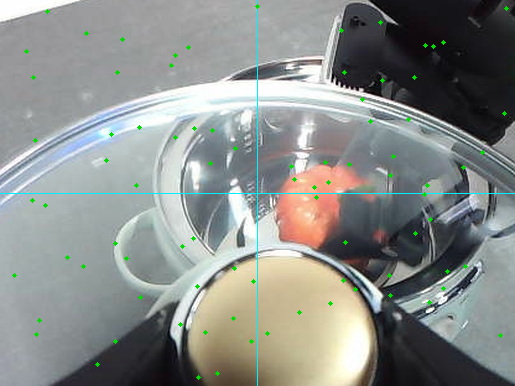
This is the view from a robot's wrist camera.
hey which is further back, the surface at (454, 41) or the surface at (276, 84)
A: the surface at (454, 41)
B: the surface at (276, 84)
A

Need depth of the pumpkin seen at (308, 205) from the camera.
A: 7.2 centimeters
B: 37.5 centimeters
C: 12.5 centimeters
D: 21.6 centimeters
D

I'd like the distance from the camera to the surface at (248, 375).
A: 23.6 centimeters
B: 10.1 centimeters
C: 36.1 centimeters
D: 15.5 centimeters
B

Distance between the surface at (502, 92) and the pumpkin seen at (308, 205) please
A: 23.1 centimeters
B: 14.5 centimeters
B

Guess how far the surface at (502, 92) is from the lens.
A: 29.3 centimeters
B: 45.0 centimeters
A

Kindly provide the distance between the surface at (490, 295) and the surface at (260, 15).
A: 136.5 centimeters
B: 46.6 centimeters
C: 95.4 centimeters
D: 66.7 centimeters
B

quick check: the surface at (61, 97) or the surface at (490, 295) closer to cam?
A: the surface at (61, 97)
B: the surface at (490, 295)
B

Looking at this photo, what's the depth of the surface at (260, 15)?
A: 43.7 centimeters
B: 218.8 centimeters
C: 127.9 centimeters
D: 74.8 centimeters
D

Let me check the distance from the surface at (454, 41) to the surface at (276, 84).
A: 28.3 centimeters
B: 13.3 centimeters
B

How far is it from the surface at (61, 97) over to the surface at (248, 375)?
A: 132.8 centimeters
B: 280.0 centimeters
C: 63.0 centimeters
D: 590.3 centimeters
C

